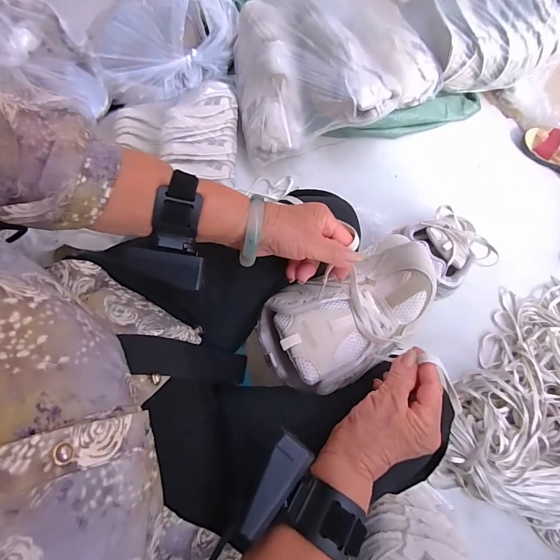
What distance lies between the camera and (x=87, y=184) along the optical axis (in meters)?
0.255

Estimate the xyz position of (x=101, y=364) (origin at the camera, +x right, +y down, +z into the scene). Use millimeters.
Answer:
(-104, 49, 215)

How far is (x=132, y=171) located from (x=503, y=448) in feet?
2.391

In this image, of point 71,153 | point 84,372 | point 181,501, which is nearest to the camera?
point 84,372

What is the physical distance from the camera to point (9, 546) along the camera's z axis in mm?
152

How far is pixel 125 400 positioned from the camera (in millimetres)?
216

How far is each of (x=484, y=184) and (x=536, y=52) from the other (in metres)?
0.312

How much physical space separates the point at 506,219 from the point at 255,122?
2.105ft

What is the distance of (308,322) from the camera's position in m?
0.369

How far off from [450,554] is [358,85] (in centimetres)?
79.7

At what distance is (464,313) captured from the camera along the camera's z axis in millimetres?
784

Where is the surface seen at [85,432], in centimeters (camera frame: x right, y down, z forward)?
(-9.8, 7.6, 18.7)

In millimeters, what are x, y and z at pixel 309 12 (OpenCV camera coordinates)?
(64, -579, 730)

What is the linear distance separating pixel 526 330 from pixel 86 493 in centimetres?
84.0

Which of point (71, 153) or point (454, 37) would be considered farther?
point (454, 37)

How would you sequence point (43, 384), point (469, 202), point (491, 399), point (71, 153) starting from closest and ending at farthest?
point (43, 384)
point (71, 153)
point (491, 399)
point (469, 202)

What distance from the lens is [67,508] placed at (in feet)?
0.575

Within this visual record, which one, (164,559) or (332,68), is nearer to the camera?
(164,559)

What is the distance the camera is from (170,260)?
1.006ft

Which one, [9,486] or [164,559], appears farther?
[164,559]

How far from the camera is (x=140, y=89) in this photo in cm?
79.8

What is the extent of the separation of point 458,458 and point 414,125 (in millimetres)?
748

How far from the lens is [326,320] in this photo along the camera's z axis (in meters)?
0.371
